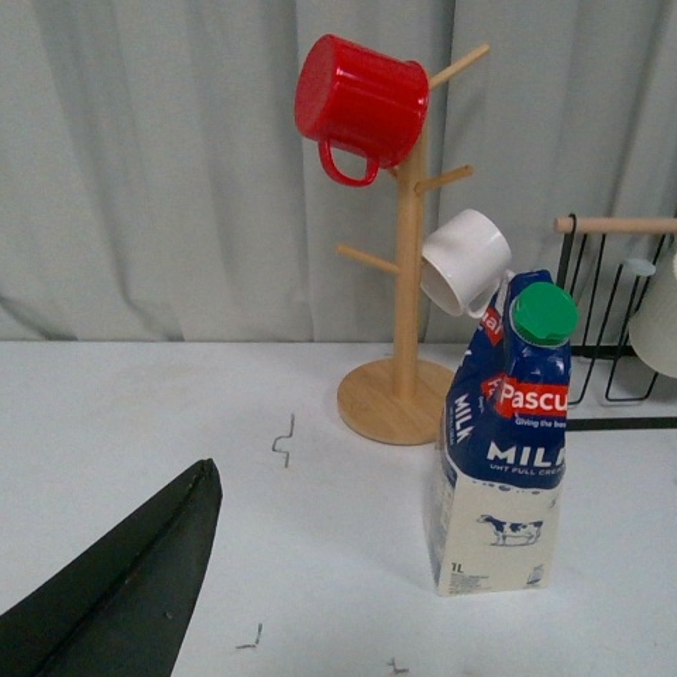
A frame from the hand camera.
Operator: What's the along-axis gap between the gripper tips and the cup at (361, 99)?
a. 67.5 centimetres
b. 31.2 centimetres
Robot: b
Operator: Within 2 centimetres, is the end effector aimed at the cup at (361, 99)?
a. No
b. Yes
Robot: a
